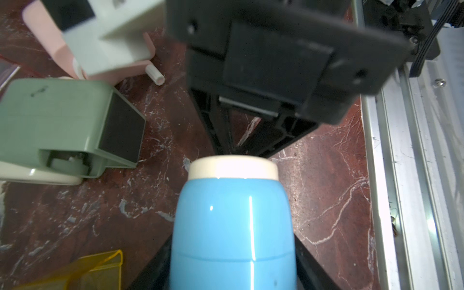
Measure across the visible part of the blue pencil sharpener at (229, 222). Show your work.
True size ~ 4.9 cm
Edges: (174, 222), (292, 222)
Size in pixels = 292 - 174 = 118 px
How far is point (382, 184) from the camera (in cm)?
15.0
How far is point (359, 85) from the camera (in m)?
0.047
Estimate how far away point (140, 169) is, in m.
0.152
